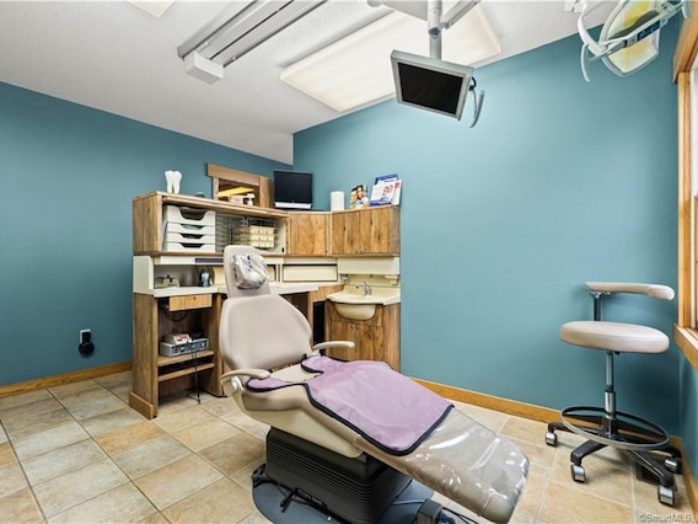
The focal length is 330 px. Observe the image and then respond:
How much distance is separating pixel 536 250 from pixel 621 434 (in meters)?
1.34

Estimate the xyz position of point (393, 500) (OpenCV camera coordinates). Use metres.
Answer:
(0.22, 1.18, 1.65)

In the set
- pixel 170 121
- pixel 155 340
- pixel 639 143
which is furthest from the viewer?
pixel 170 121

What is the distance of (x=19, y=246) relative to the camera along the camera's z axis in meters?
3.26

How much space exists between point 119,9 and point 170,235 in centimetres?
161

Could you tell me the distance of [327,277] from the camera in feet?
13.1

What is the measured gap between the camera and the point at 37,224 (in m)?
3.38

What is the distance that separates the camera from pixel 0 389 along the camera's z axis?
3.12m

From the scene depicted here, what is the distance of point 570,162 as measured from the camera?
2492 millimetres

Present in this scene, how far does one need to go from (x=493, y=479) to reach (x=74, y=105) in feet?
16.0

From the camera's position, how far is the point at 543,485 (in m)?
1.85

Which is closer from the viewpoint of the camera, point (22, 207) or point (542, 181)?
point (542, 181)

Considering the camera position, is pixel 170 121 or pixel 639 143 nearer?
pixel 639 143

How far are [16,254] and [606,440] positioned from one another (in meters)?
4.98

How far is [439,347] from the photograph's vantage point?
3.13 m

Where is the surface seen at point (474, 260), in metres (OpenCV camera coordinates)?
(1.11, -0.02, 2.93)

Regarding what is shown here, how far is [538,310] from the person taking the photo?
103 inches

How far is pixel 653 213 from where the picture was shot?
222 cm

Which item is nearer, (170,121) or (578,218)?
(578,218)

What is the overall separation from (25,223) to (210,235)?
1.86 m

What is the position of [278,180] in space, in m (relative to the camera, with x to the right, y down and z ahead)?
(-0.84, -0.98, 3.99)

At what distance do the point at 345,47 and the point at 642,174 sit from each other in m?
2.27

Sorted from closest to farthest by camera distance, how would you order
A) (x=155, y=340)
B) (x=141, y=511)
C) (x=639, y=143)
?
(x=141, y=511) < (x=639, y=143) < (x=155, y=340)
